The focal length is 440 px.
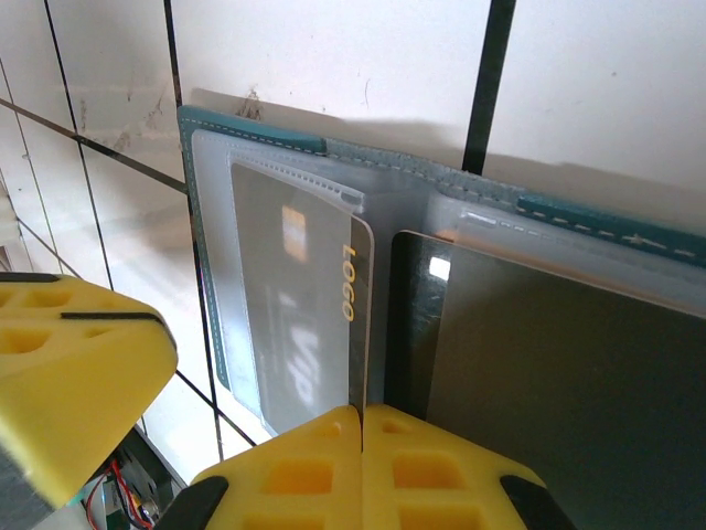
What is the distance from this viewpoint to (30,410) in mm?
85

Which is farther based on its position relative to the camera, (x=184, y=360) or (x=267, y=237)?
(x=184, y=360)

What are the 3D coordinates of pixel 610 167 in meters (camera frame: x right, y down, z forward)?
(0.036, -0.014, 0.061)

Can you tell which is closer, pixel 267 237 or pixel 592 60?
pixel 592 60

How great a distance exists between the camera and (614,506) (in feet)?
0.214

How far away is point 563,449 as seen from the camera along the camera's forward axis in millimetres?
68

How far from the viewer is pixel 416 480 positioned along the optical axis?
2.79 inches

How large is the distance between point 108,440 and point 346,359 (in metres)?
0.059

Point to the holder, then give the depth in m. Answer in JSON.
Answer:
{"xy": [259, 130], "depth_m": 0.101}

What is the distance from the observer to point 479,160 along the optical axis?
74mm

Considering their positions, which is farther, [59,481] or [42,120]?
[42,120]

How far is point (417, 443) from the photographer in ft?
0.238

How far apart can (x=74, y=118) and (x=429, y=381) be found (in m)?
0.204

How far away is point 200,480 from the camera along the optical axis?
0.063m

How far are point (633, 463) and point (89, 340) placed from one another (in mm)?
105

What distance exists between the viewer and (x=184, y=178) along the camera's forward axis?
14.6 centimetres

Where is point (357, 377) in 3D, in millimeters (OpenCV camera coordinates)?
(1, 22, 88)

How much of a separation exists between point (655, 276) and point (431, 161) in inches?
1.50
